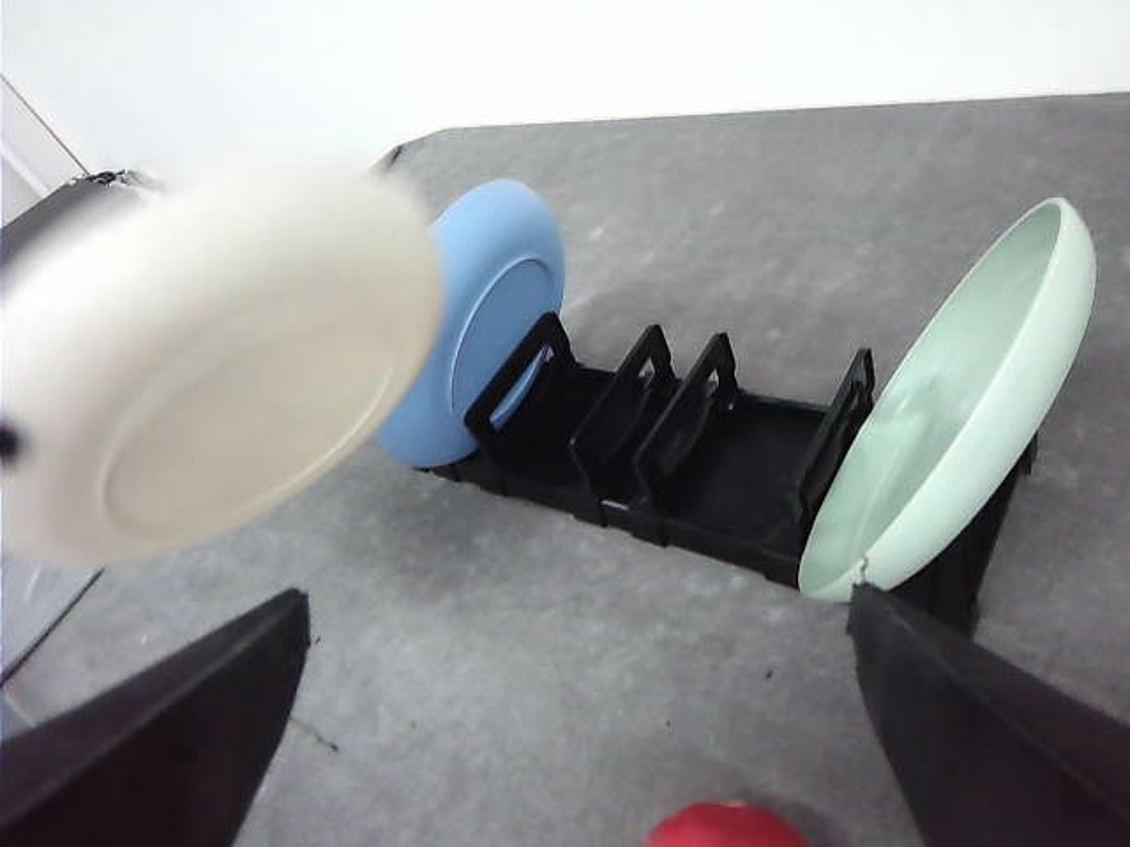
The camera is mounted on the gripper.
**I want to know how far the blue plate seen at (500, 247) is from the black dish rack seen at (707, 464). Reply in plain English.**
A straight line from the blue plate seen at (500, 247) to the black dish rack seen at (707, 464) would be 18.6cm long.

